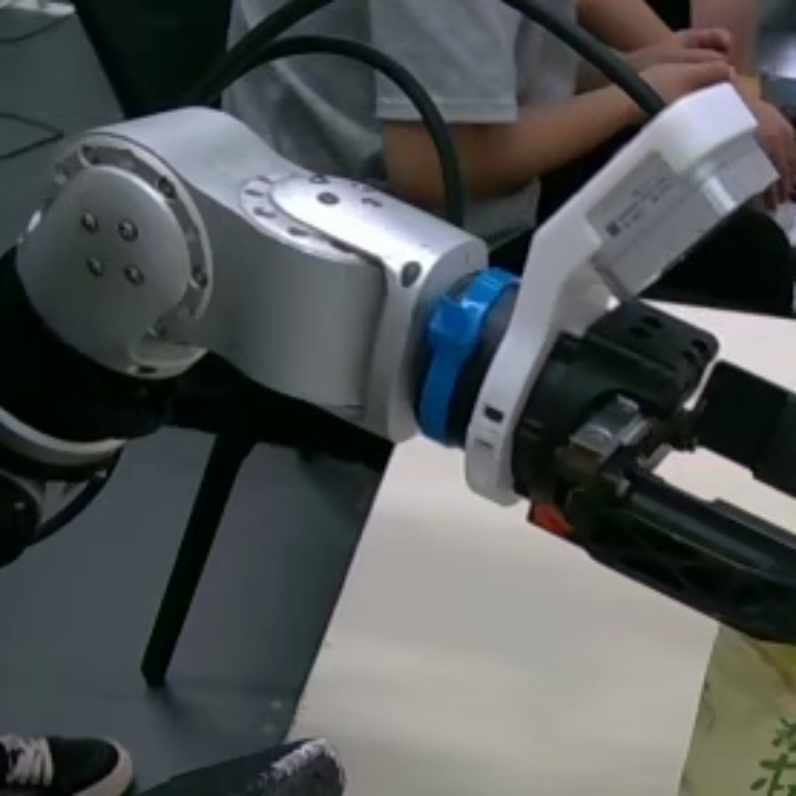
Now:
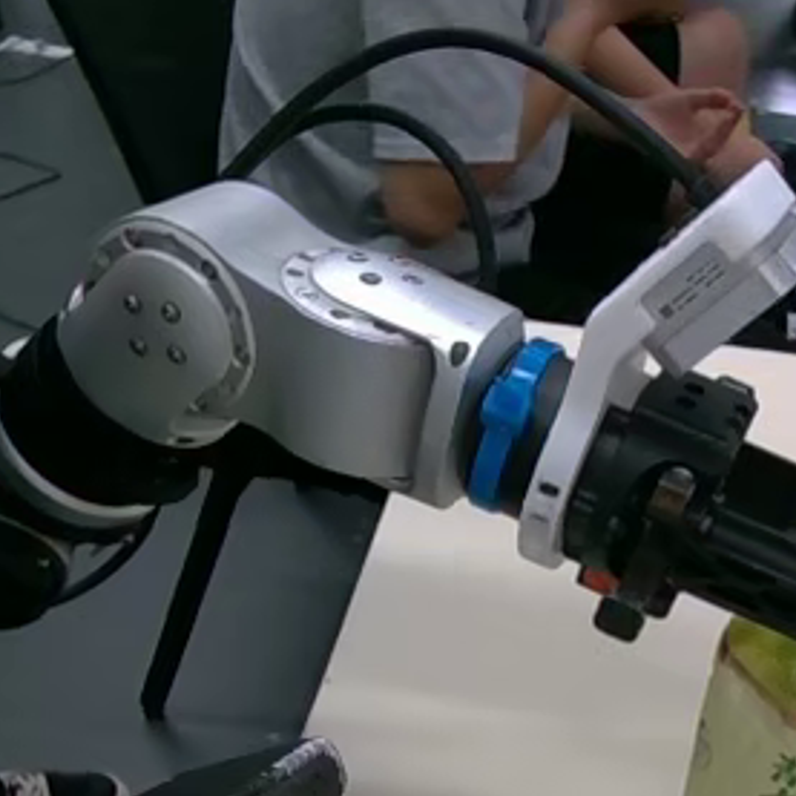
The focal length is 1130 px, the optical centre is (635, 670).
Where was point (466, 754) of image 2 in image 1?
[466, 720]
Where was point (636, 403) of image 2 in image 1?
moved
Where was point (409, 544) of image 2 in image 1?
[410, 509]
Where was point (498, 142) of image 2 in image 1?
[500, 102]
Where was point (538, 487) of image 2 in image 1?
moved
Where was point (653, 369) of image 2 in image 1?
moved
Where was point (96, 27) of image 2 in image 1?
out of view
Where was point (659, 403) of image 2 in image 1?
moved
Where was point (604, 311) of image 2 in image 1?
moved
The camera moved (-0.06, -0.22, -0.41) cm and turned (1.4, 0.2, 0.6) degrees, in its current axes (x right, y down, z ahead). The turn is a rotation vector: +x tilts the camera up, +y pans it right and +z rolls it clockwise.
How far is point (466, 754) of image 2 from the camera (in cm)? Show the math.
Match in image 1: (466, 720)
Lens distortion: small
Corrected for the turn = (466, 720) rotated by (-1.4, -0.2, -0.6) degrees = (462, 750)
Shift in x = 462 - 466 = -4 px, too small to triangulate
Estimated depth: about 44.6 cm
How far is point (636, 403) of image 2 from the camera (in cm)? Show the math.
Match in image 1: it moved, so can't triangulate
Estimated depth: about 30.1 cm
